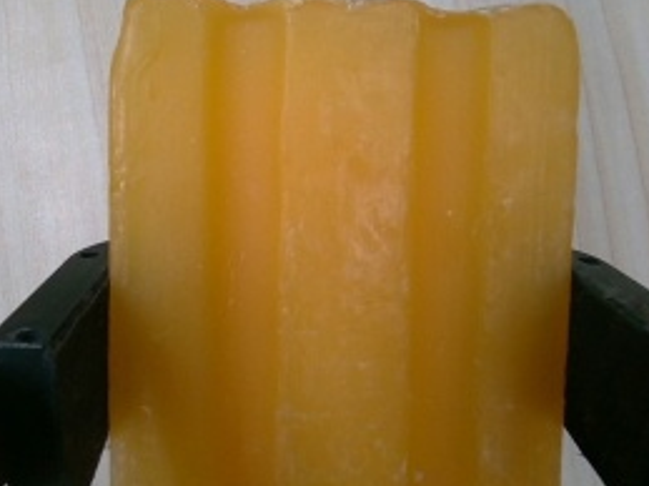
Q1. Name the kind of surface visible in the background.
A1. Pale, wood-grained surface

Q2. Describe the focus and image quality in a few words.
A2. Slightly soft and grainy, low resolution

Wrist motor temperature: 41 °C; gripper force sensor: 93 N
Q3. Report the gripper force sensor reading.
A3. The gripper force sensor reads 93 N.

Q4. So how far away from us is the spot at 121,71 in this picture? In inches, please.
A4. About 2.9 inches from the camera.

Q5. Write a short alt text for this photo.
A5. A grooved, translucent orange-yellow object sits between two black gripper fingers.

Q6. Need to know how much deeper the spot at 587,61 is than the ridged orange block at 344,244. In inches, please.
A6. The spot at 587,61 is 4.8 inches farther back.

